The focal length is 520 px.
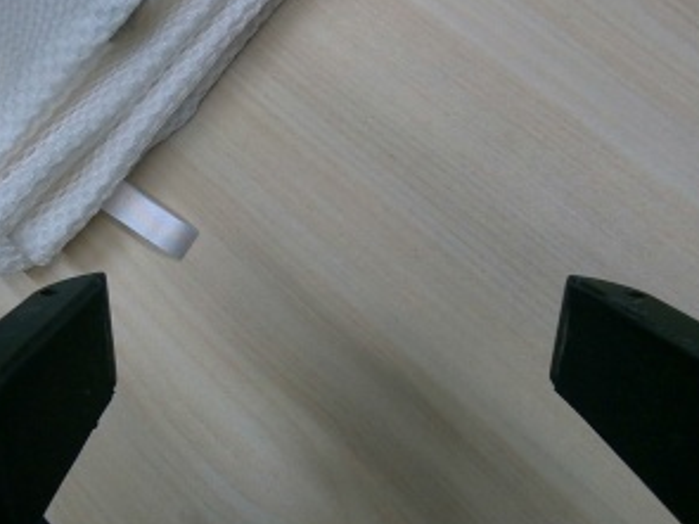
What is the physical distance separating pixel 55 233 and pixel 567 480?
0.517 feet

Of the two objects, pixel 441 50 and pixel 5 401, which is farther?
pixel 441 50

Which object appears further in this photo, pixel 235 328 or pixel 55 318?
pixel 235 328

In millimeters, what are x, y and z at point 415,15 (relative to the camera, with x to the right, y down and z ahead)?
(19, -73, 156)

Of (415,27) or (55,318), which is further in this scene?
(415,27)

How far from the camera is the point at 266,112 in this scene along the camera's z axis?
15.5 centimetres

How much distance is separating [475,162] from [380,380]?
67 millimetres

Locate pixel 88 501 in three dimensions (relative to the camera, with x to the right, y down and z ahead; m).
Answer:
(-0.078, 0.072, 0.144)

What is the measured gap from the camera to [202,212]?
0.499 ft

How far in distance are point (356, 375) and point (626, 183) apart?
90mm

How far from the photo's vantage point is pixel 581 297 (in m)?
0.09

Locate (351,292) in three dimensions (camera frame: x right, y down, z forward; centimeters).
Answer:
(0.0, 0.9, 14.8)

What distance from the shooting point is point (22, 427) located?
2.42 inches

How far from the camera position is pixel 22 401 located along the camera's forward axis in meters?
0.06

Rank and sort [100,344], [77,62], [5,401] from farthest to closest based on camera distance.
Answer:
[77,62], [100,344], [5,401]

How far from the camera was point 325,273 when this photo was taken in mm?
149

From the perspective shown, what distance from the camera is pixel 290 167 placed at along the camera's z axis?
0.501 ft

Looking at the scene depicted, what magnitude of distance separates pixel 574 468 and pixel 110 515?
131 millimetres

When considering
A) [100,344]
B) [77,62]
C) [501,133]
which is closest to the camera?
[100,344]

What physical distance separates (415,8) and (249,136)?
2.44 inches

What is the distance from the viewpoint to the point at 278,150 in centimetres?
15.3

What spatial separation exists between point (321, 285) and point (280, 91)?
60mm

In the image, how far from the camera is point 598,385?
0.09 meters
